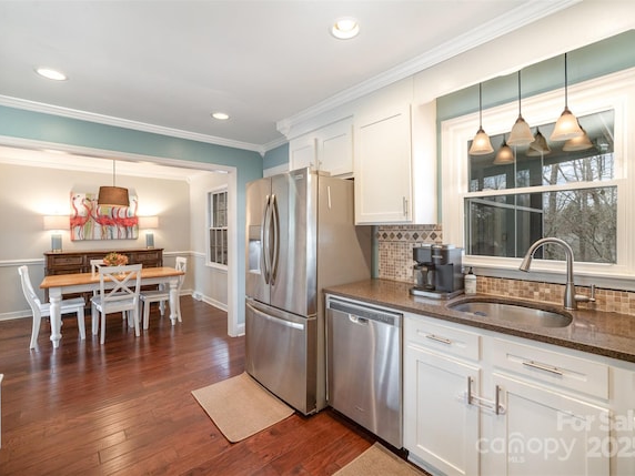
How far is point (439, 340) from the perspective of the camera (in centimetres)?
164

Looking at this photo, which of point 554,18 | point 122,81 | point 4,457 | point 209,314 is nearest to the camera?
point 554,18

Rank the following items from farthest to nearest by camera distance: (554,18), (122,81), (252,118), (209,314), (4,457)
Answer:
(209,314), (252,118), (122,81), (4,457), (554,18)

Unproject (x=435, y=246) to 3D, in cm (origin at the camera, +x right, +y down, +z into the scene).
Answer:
(80, 6, 206)

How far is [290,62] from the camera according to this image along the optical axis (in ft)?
6.86

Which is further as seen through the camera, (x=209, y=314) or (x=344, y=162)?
(x=209, y=314)

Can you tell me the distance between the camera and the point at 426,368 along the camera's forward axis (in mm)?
1702

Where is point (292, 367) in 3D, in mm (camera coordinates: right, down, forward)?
(-194, 1006, 2347)

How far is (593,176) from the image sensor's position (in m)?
1.71

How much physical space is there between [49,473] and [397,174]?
282 cm

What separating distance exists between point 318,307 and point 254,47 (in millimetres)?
1806

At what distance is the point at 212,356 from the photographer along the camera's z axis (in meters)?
3.37

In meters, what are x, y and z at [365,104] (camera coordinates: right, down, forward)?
(0.39, -1.06, 2.43)

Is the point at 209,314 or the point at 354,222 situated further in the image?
the point at 209,314

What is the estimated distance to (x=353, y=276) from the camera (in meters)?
2.54

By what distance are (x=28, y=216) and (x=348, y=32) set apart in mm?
5808

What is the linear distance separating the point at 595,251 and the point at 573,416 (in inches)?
38.1

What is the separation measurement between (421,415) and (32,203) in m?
6.30

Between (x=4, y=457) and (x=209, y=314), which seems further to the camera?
(x=209, y=314)

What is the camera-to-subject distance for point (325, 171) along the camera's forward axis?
2709mm

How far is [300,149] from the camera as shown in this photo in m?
3.06

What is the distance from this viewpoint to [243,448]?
1.95 m

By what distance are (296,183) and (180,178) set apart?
4941mm
